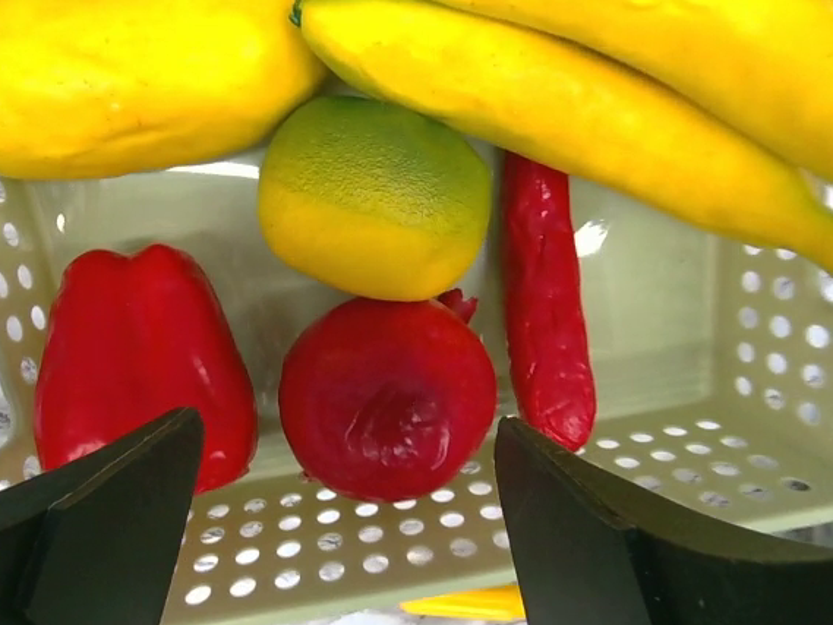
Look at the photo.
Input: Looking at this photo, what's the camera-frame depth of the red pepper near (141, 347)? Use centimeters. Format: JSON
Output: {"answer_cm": 17.3}
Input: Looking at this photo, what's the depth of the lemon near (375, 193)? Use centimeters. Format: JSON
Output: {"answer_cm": 15.5}
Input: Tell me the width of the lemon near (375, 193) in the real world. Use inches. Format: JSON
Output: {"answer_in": 2.7}
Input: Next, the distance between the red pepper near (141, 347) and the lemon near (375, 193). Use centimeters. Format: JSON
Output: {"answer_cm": 8.4}
